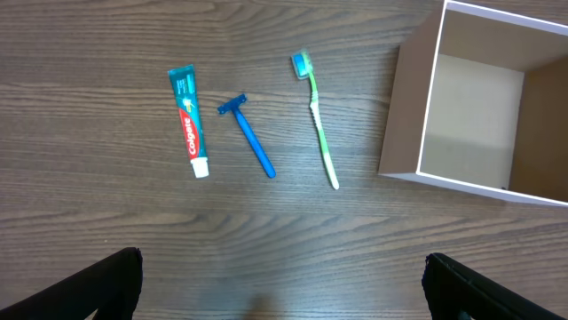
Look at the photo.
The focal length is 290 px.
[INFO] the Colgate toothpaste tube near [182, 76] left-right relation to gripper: left
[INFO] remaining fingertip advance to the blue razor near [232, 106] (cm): 29
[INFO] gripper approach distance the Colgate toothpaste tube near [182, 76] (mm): 311
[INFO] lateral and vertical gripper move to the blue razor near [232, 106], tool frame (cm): 7 left / 3 down
